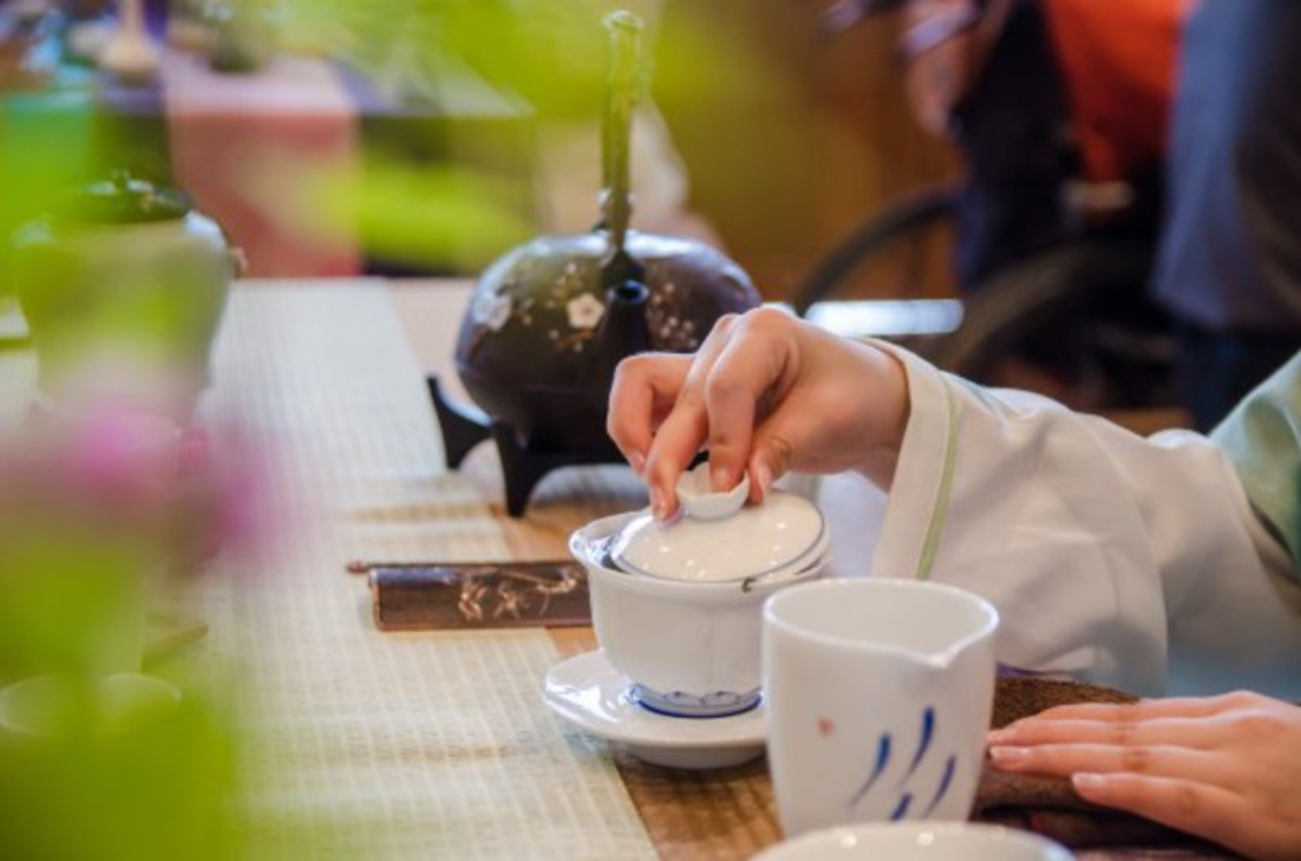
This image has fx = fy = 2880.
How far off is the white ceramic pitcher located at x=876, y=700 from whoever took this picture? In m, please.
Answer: Its depth is about 1.04 metres.
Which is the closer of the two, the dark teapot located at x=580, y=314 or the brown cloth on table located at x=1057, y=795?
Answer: The brown cloth on table, by the look of it.
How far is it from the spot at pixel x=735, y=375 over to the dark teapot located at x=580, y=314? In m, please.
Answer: About 0.39 metres, straight-line.
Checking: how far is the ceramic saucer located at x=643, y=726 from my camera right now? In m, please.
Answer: The camera is 1.25 metres from the ceramic saucer located at x=643, y=726.
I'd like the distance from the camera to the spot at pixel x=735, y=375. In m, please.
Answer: 1.31 metres, roughly.
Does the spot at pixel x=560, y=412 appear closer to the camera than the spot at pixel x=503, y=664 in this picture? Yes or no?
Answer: No.
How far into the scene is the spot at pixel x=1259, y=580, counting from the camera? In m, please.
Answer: Approximately 1.54 metres.
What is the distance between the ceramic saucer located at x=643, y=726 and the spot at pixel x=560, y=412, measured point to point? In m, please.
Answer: Looks like 0.47 metres.
